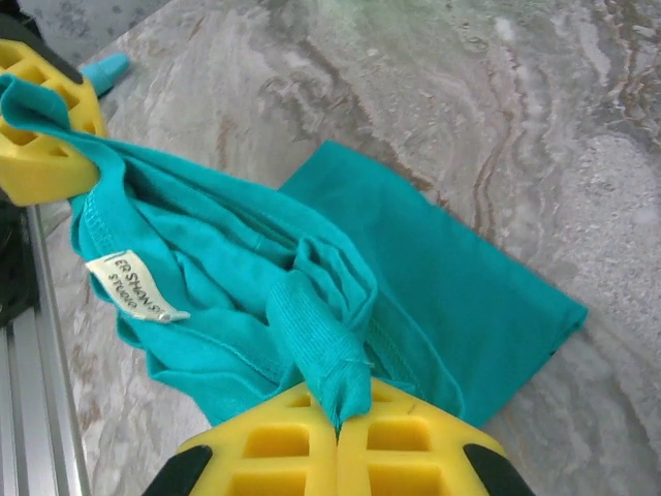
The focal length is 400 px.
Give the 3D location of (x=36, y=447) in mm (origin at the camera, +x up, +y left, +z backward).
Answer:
(-143, 212, -287)

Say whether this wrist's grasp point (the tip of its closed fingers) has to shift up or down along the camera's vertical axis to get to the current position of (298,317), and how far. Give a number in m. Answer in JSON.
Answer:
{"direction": "up", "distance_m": 0.021}

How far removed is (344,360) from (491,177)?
0.769 ft

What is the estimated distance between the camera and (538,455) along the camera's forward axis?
0.631ft

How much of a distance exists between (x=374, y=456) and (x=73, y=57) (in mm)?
731

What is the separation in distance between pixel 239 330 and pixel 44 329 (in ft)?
1.005

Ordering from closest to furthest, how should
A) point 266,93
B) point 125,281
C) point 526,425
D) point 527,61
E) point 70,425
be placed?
point 125,281 < point 526,425 < point 70,425 < point 527,61 < point 266,93

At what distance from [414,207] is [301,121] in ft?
0.483

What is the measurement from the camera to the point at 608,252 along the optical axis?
225mm

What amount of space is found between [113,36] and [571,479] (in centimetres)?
74.6

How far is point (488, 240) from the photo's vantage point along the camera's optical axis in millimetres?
251

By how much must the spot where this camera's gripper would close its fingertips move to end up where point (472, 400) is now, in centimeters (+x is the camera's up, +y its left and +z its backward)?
(-4.2, -7.1, -11.2)

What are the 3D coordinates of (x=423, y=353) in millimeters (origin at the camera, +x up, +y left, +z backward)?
(-46, -40, -177)

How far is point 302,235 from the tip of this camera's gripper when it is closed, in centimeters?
7.2

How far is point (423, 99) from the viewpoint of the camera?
0.325 m

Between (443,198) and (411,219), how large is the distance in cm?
2.9

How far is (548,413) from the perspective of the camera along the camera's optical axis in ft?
0.652

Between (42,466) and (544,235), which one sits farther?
(42,466)

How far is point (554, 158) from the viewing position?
0.864 feet

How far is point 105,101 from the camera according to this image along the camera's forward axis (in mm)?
490

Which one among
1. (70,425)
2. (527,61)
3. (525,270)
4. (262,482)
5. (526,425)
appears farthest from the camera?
(527,61)

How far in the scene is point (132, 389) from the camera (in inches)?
11.15

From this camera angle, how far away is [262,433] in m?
0.071

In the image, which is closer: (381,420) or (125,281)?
(381,420)

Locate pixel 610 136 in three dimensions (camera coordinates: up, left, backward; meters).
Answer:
(0.072, -0.180, -0.258)

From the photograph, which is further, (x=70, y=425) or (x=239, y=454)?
(x=70, y=425)

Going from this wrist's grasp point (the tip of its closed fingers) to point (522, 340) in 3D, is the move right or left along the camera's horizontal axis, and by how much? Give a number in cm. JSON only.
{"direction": "right", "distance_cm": 10.0}
